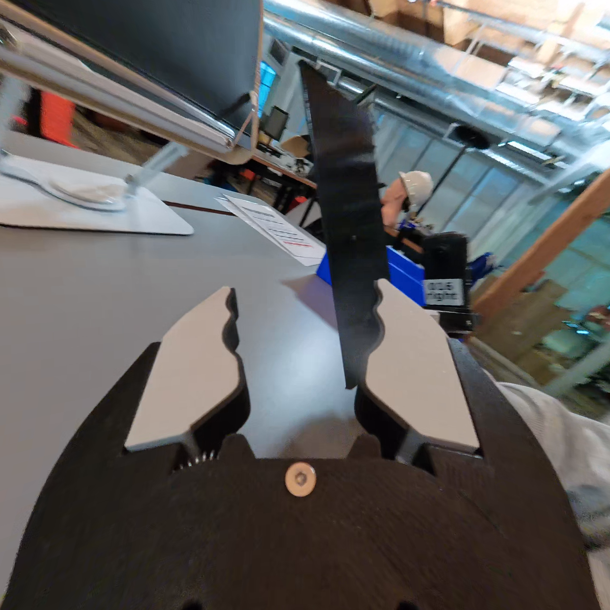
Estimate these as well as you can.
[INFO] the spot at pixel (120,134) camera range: 3411 millimeters
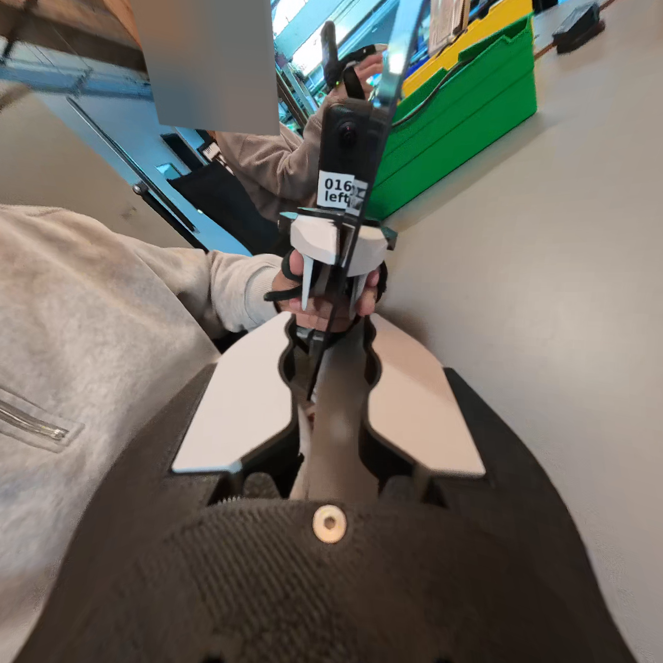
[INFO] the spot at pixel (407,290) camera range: 282 millimeters
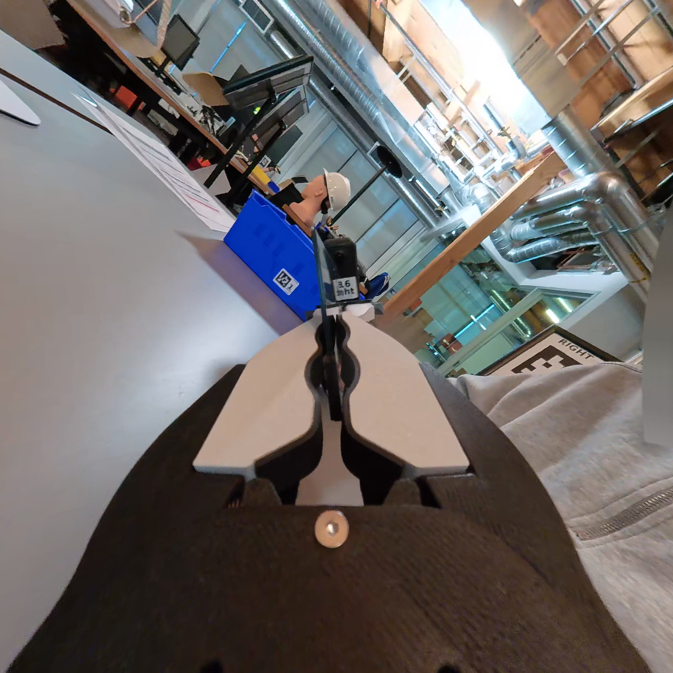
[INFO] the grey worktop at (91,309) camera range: 181 millimeters
